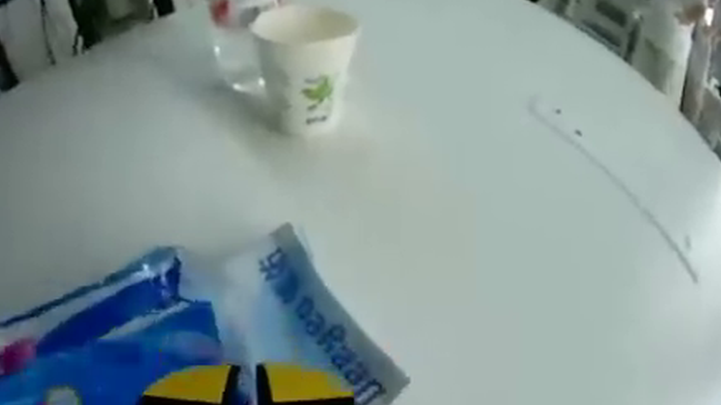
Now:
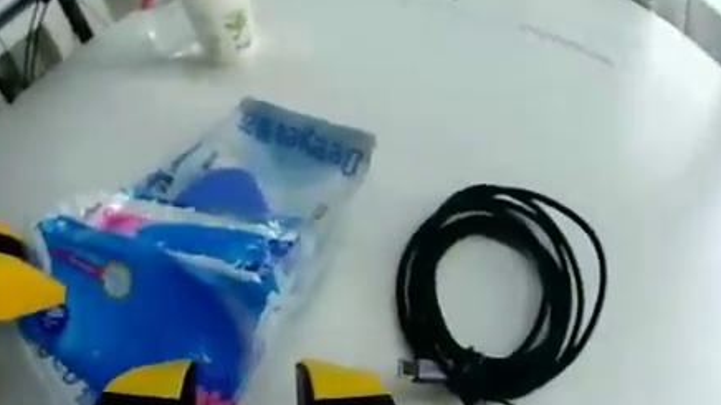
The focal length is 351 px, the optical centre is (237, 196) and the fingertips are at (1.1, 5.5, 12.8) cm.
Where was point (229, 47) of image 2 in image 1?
[299, 117]
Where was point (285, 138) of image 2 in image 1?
[307, 319]
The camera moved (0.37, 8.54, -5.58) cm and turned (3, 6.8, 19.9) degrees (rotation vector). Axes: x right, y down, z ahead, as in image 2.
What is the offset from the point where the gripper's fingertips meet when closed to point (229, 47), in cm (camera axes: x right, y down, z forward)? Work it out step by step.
In image 1: (299, 117)
Lens distortion: too large to triangulate
Estimated depth ≈ 29.7 cm
Right of the camera ≈ -0.7 cm
Down from the camera ≈ -13.6 cm
Offset = (right, down, depth) - fingertips = (-0.7, -13.6, 29.7) - (1.1, 5.5, 12.8) = (-1.8, -19.1, 16.9) cm
Is that point where the fingertips would close? no
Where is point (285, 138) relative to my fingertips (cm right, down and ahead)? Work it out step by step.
In image 1: (307, 319)
Lens distortion: small
Corrected for the turn = (307, 319) rotated by (-3, -6.8, -19.9) degrees = (307, 312)
Disparity in y = 312 - 138 = 174 px
Pixels from centre = 312 - 196 = 116 px
Depth = (focal length · move down - pixels from centre · move ahead) / disparity = (351 · 8.54 - 116 · (-5.58)) / 174 = (2997.54 - (-647.28)) / 174 = 3644.82 / 174 = 20.9 cm
Right of the camera = (x - centre x) · depth / focal length = (285 - 237) · 20.9 / 351 = 2.9 cm
Down from the camera = (y - centre y) · depth / focal length = (138 - 196) · 20.9 / 351 = -3.5 cm
Offset = (right, down, depth) - fingertips = (2.9, -3.5, 20.9) - (1.1, 5.5, 12.8) = (1.8, -9.0, 8.1) cm
Is that point where the fingertips would close? no
